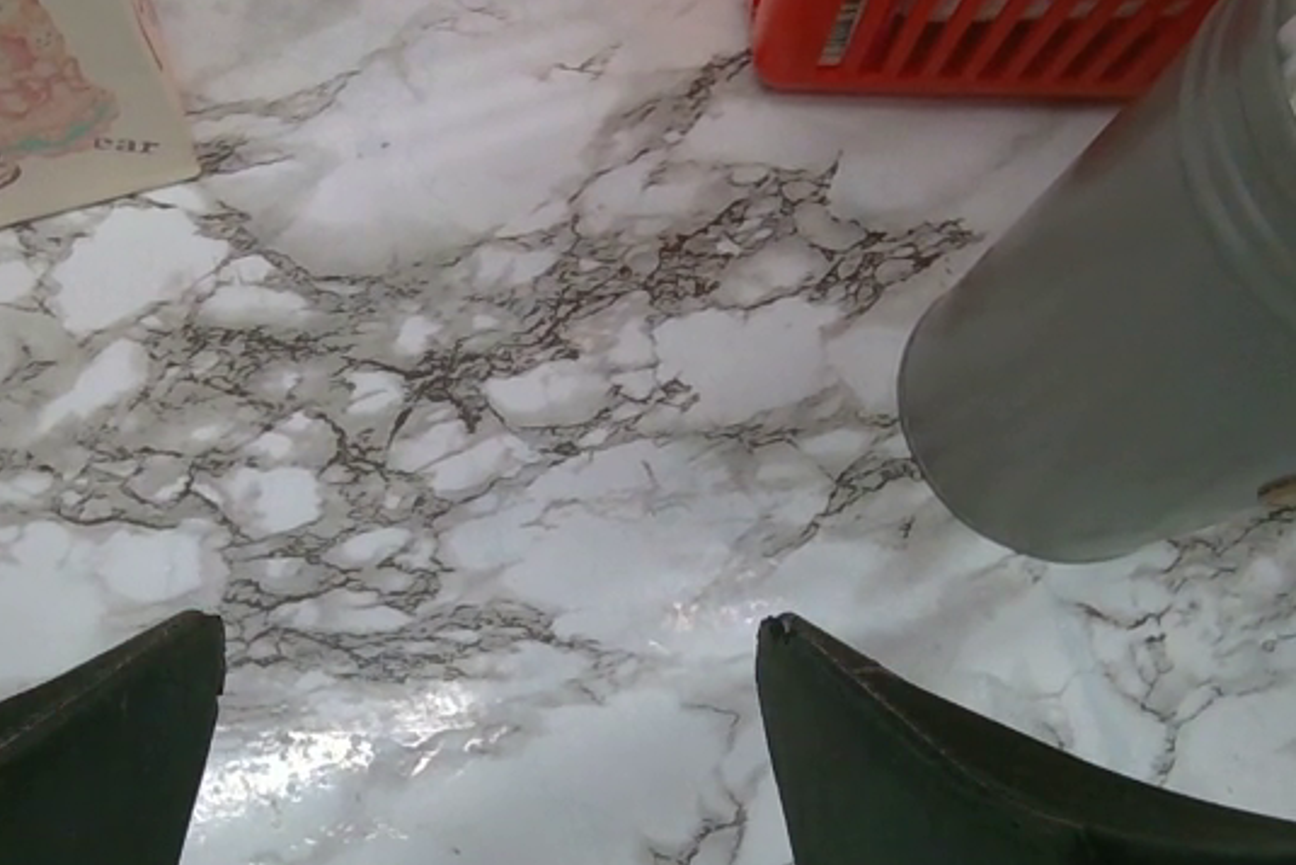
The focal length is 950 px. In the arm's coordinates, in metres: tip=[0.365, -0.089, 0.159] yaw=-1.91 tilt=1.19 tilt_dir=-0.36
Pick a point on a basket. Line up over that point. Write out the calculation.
Basket: at (863, 10)
Where the gripper would land: (489, 728)
Offset right in the picture ~ 0.116 m
Offset up in the picture ~ 0.214 m
Picture right, in the arm's axes = (cos(yaw), sin(yaw)) = (cos(-1.91), sin(-1.91)) = (-0.333, -0.943)
Picture up, in the arm's axes = (-sin(yaw), cos(yaw)) = (0.943, -0.333)
Move = offset right * picture right + offset up * picture up = 0.116 * (-0.333, -0.943) + 0.214 * (0.943, -0.333) = (0.163, -0.181) m
Goal = tip + move = (0.365, -0.089) + (0.163, -0.181) = (0.528, -0.270) m
Length of the move = sqrt(0.163**2 + (-0.181)**2) = 0.244 m
Lined up before the move (within 0.02 m)? 0.244 >= 0.02, so no
